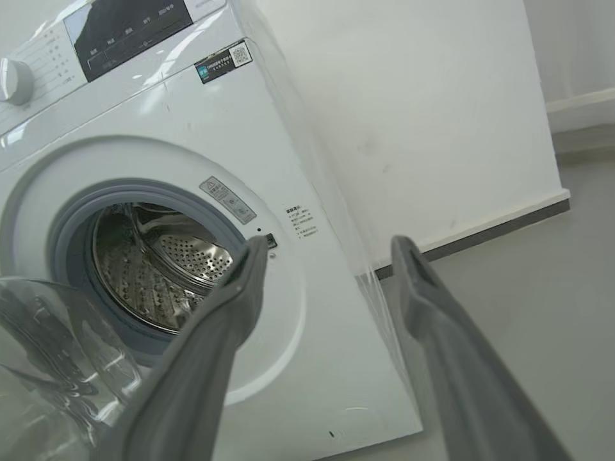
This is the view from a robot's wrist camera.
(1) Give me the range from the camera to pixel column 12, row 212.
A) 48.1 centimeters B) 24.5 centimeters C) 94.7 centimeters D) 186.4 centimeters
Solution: A)
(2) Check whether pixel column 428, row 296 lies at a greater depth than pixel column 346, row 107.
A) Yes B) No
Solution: B)
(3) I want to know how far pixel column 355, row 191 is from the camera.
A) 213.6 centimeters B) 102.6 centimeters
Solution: B)
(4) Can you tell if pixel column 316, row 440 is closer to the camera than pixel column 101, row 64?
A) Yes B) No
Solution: B)
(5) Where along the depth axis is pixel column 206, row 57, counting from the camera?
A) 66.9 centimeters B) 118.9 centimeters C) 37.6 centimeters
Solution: C)
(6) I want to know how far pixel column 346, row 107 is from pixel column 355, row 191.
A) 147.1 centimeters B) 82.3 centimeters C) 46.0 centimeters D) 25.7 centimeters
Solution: D)
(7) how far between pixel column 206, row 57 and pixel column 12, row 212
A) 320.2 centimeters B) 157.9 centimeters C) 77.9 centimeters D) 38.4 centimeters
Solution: D)
